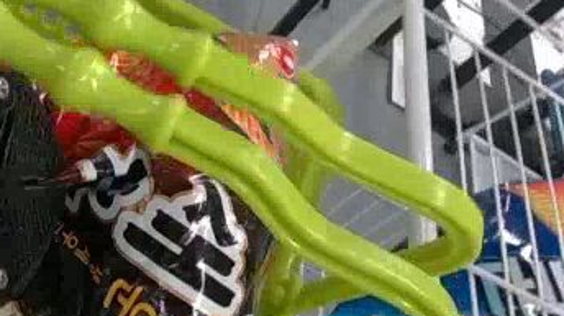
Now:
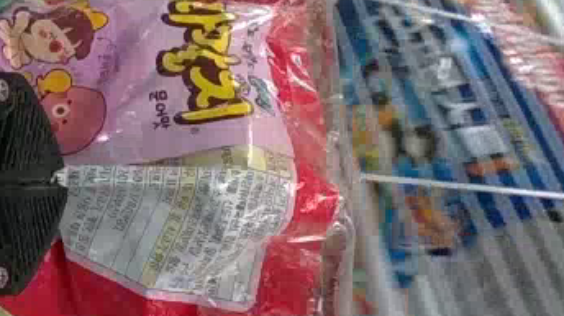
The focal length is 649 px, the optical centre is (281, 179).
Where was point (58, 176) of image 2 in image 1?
moved
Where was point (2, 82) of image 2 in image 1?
on the gripper
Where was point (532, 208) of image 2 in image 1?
out of view
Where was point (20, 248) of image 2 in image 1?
on the gripper
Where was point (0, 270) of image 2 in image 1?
on the gripper
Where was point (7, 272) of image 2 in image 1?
on the gripper
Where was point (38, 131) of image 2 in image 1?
on the gripper
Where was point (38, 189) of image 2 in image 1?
on the gripper
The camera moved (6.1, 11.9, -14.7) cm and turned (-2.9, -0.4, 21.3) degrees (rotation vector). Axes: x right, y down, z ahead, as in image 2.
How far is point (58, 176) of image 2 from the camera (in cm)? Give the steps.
Same point in image 1: it moved, so can't triangulate
Depth ≈ 17.5 cm
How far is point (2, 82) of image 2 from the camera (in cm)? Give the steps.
Same point in image 1: it moves with the camera, so can't triangulate
Depth ≈ 14.4 cm
